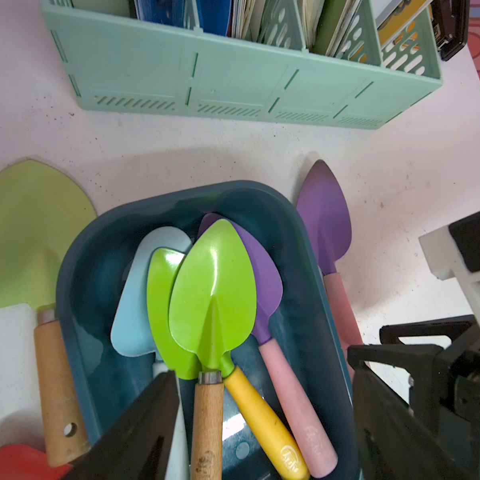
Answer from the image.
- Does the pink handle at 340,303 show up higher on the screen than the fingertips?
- yes
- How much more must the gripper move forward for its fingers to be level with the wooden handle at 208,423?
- 5.5 centimeters
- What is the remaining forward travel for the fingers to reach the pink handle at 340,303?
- 15.5 centimeters
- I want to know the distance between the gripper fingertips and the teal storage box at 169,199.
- 12.5 centimeters
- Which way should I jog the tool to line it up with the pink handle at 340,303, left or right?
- right
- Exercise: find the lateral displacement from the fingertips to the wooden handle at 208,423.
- 3.9 centimeters to the left
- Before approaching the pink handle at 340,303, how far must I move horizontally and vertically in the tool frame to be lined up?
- 8.0 centimeters to the right, 9.4 centimeters down
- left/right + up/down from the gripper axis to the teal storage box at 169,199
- 6.1 centimeters to the left, 2.9 centimeters up
